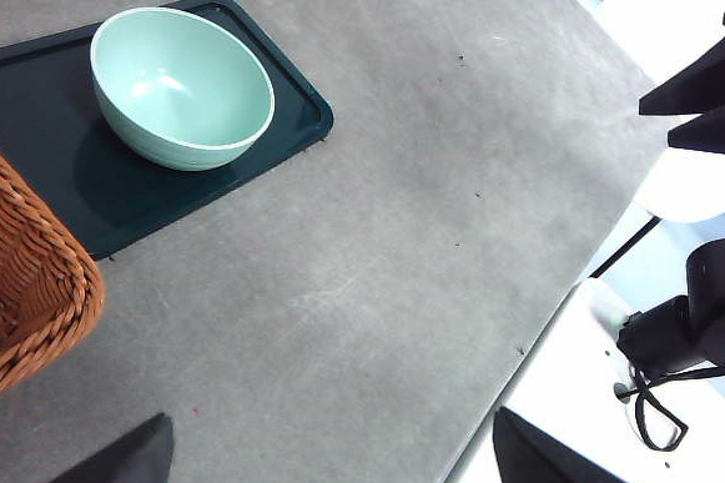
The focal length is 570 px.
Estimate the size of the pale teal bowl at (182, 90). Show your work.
Actual span ≈ 12.3 cm
Edge pixels: (106, 20), (245, 149)
Span in the image = √((245 − 106)² + (149 − 20)²) = 190 px
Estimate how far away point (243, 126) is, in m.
0.417
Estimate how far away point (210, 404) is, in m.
0.348
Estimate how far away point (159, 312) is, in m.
0.359
